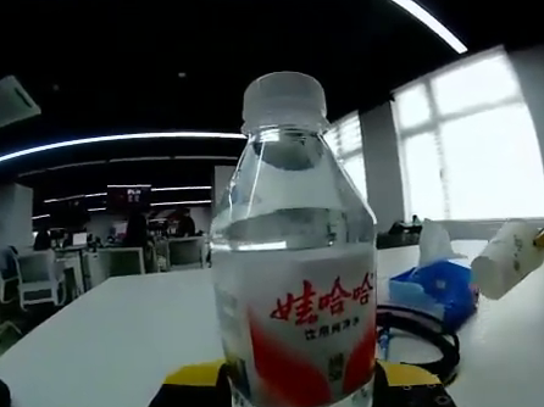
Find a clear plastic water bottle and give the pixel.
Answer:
[294, 301]

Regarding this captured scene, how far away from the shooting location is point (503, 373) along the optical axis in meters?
0.104

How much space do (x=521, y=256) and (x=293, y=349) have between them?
0.256m

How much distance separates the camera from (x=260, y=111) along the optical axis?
0.326 ft

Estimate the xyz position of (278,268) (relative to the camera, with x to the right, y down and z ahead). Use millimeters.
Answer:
(2, 19, 73)

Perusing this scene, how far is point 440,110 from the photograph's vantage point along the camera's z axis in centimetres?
230.1

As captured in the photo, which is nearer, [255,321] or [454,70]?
[255,321]

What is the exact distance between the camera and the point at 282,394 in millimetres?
69

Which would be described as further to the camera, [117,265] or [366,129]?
[366,129]

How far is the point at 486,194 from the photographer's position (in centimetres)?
180.0

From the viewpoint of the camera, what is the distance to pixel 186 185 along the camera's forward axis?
5155 mm

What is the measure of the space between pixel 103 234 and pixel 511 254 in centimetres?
401.7

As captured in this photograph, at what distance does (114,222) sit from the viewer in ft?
9.880

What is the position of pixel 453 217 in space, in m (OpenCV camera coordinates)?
(1.807, 0.083, 2.135)

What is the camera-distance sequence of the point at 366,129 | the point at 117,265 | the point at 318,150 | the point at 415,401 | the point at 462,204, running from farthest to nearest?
the point at 366,129, the point at 117,265, the point at 462,204, the point at 318,150, the point at 415,401

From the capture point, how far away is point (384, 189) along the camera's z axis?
3000 mm

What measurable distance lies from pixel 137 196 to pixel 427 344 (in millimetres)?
3389

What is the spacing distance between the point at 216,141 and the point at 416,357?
5100 mm
